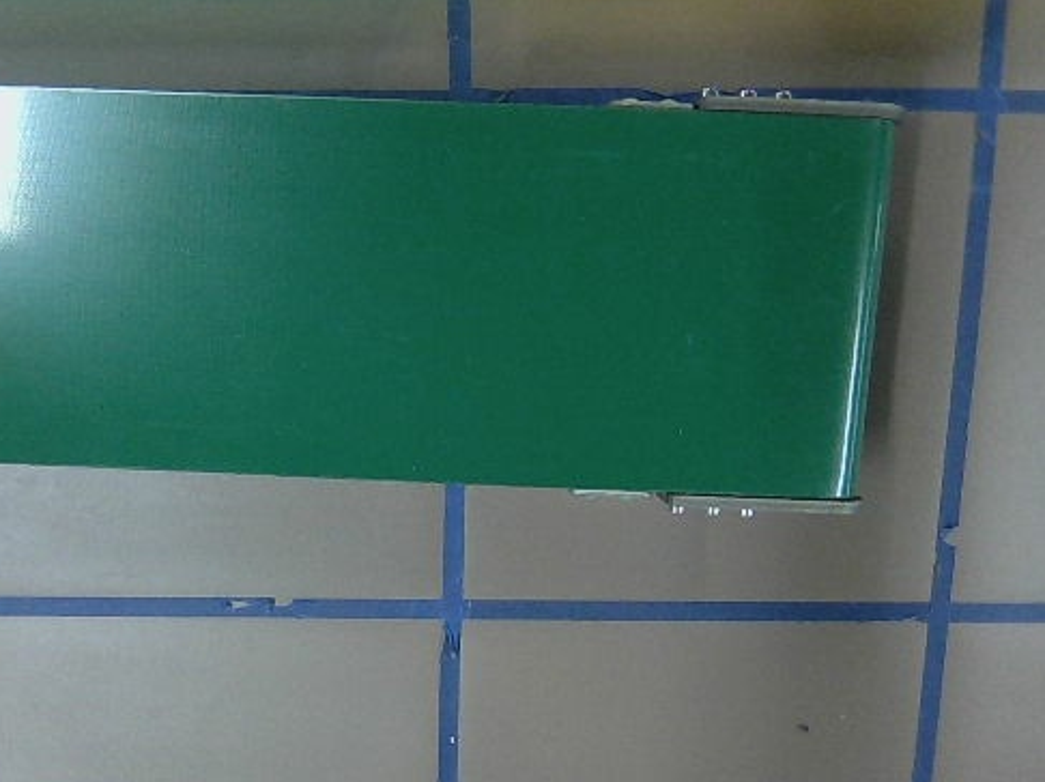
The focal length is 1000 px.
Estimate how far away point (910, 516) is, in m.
0.480
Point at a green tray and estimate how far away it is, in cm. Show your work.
Location: (581, 297)
Opposite edges: (295, 474), (309, 99)
Size in the image = √((309 - 295)² + (474 - 99)²) = 375 px
True size ≈ 14.7 cm
Depth = focal length · true size / size in the image = 1000 · 14.7 / 375 = 39.2 cm
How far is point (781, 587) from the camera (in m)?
0.487
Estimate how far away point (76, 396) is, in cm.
40.5
